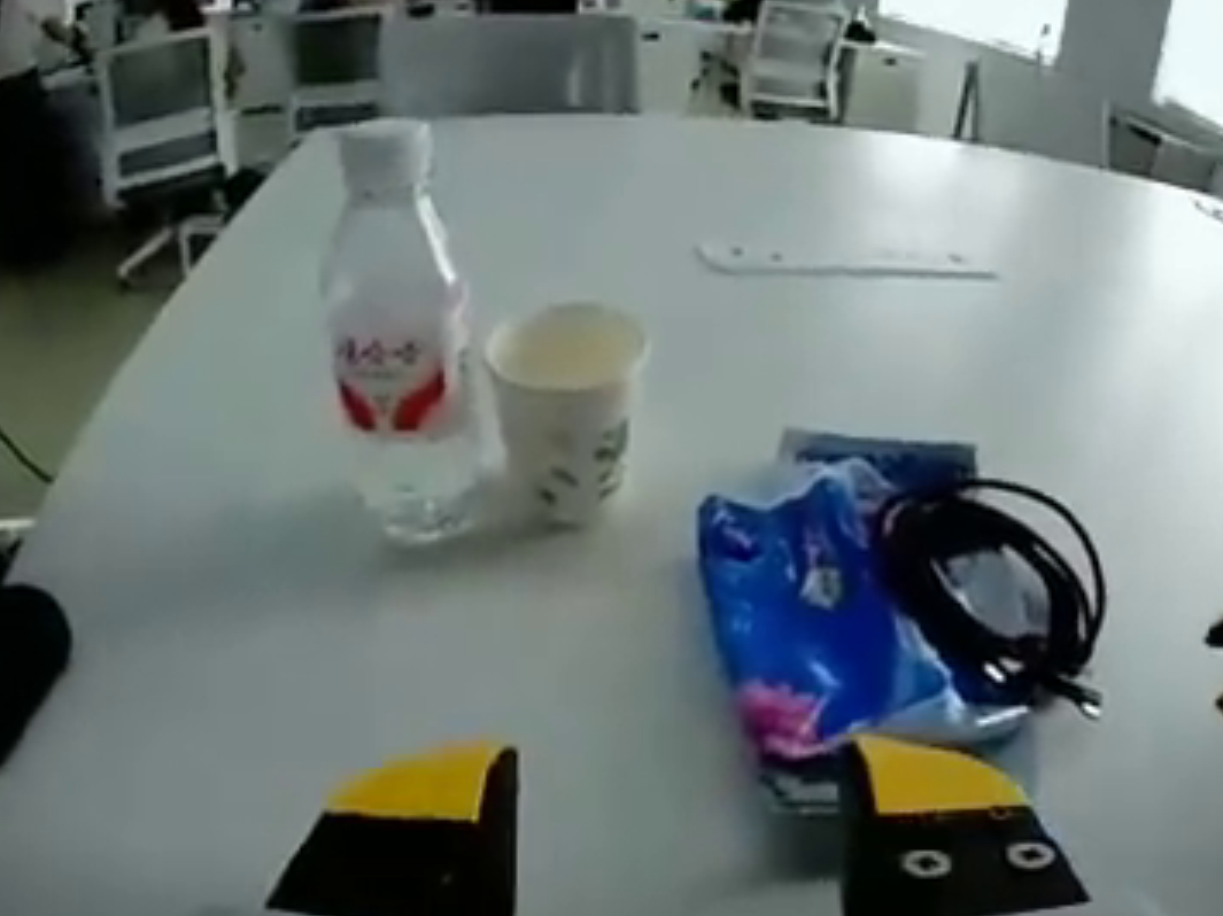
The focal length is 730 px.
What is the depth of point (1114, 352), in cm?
52.9
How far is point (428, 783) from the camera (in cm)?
9.3
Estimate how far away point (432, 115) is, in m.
1.014
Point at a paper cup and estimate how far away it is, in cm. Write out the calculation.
Position in the image: (570, 359)
Edges: (538, 505), (575, 306)
Apparent size = sqrt((575 - 538)^2 + (505 - 306)^2) = 202 px
Actual size: about 8.9 cm
Distance from the camera = focal length * actual size / apparent size = 730 * 8.9 / 202 = 32.2 cm
